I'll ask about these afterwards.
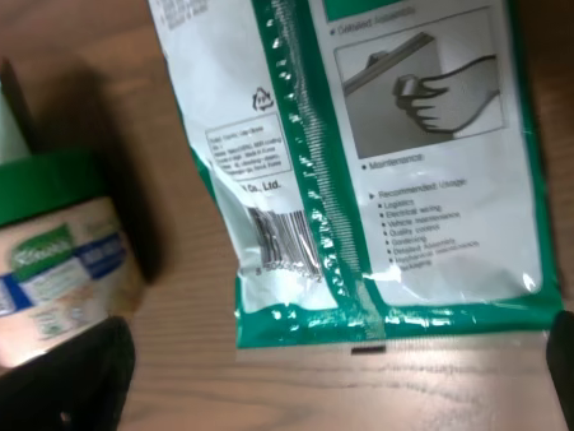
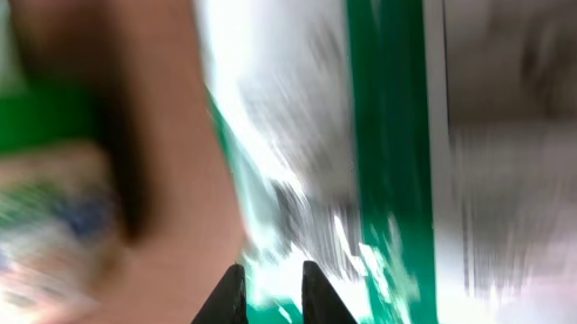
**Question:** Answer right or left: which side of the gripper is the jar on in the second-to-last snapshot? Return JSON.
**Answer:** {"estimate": "left"}

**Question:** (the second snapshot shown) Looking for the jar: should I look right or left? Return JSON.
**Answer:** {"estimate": "left"}

